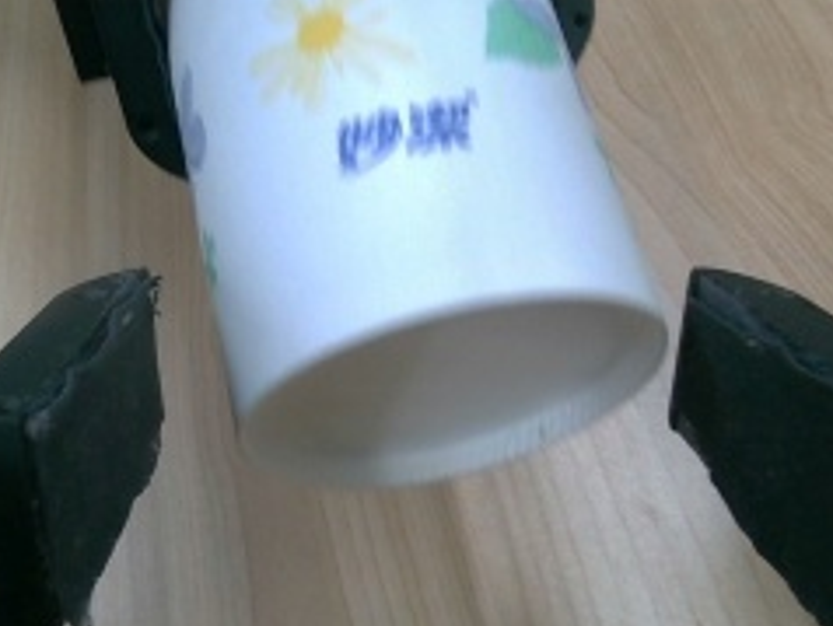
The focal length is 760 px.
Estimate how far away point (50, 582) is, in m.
0.068
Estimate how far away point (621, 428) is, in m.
0.179
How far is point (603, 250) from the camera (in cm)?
8.6
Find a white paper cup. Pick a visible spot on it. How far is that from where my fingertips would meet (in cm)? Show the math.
Where the fingertips would meet: at (415, 320), depth ≈ 11.2 cm
White paper cup: at (442, 323), depth ≈ 8.1 cm
Forward = object depth - fingertip depth = 8.1 - 11.2 = -3.1 cm
Right of the fingertips ≈ 0.0 cm
Down from the fingertips ≈ -0.1 cm
Distance = sqrt(forward^2 + right^2 + down^2) = sqrt((-3.1)^2 + 0.0^2 + (-0.1)^2) = 3.1 cm
